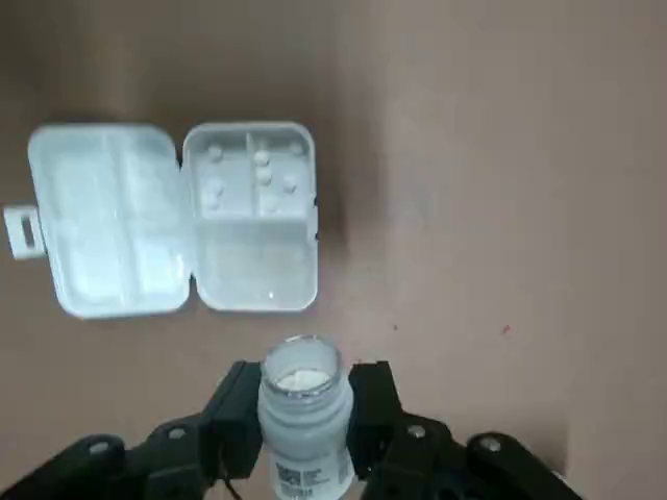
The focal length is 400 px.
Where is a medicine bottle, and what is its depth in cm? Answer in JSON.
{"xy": [302, 427], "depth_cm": 11.0}
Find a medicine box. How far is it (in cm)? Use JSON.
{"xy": [250, 267], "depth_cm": 24.2}
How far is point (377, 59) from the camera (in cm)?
23.1
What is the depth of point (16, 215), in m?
0.211
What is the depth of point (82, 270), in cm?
23.8
